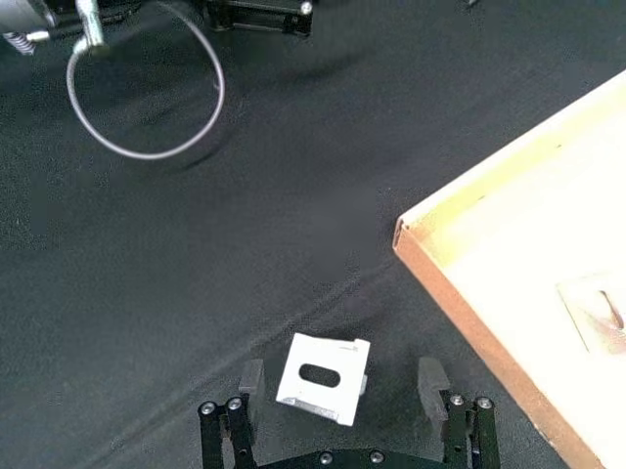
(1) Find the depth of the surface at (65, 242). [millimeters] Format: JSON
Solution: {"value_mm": 246}
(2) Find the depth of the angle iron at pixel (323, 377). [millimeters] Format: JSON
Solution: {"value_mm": 203}
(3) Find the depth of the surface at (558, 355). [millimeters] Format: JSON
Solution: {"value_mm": 198}
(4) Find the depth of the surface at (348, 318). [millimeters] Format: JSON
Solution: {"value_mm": 214}
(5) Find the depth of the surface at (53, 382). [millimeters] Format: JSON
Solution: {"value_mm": 211}
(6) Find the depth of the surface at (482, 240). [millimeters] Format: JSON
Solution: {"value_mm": 225}
